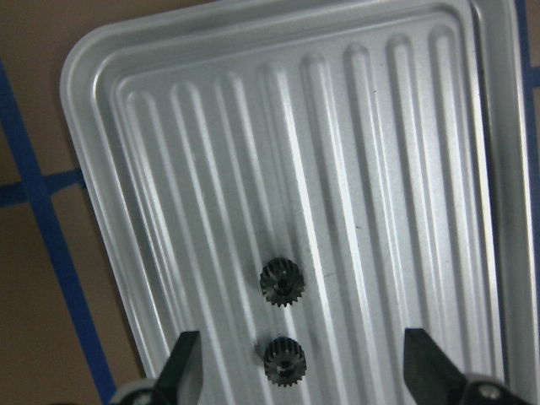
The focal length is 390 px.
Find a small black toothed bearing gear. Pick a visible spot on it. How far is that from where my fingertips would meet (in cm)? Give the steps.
Where the fingertips would meet: at (300, 343), depth ≈ 16.0 cm
Small black toothed bearing gear: at (285, 367), depth ≈ 20.2 cm
Forward = object depth - fingertip depth = 20.2 - 16.0 = 4.2 cm
Right of the fingertips ≈ -0.5 cm
Down from the fingertips ≈ 2.7 cm
Distance = √(forward² + right² + down²) = √(4.2² + (-0.5)² + 2.7²) = 5.0 cm
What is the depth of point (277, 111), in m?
0.184
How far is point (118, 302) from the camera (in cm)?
19.9
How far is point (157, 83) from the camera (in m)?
0.177
